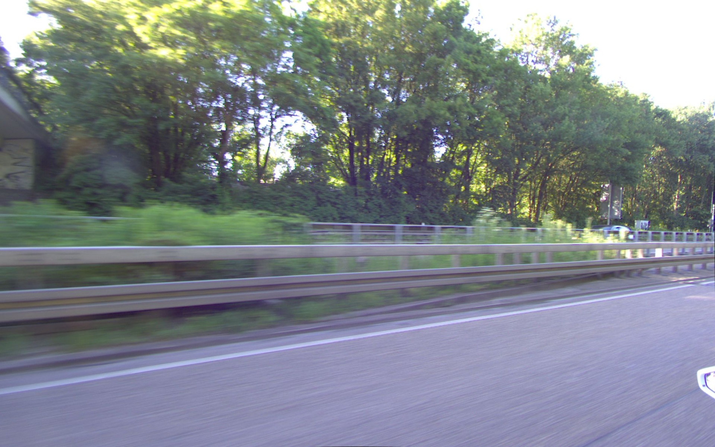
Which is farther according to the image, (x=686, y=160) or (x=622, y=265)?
(x=686, y=160)

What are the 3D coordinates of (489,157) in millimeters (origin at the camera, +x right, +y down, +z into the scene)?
(10476, -5366, 29816)

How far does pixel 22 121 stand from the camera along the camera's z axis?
18.6 m

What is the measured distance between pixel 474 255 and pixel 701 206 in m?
78.8

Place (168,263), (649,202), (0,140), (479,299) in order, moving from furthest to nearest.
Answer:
1. (649,202)
2. (0,140)
3. (479,299)
4. (168,263)

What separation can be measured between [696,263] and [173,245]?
1842 centimetres

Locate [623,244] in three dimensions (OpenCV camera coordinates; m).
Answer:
(7.78, 0.53, 10.82)

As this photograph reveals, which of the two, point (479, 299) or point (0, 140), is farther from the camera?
point (0, 140)

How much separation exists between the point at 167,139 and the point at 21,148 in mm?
7641

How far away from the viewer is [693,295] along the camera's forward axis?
334 inches

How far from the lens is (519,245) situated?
8345 mm

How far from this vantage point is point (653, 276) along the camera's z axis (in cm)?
1109

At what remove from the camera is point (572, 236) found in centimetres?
1158

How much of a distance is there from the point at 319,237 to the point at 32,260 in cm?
581

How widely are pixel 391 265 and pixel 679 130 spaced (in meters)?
63.4

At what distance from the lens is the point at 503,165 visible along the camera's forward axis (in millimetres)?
33267

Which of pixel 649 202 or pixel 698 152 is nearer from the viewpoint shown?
pixel 698 152

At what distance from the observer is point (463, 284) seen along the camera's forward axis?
7.68 m

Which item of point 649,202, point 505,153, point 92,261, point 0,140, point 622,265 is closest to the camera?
point 92,261

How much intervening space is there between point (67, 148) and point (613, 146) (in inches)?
1614

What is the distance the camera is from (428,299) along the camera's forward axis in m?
6.53

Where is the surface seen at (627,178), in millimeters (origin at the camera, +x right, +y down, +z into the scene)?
(26103, -4515, 35794)

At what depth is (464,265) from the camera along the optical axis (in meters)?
8.72
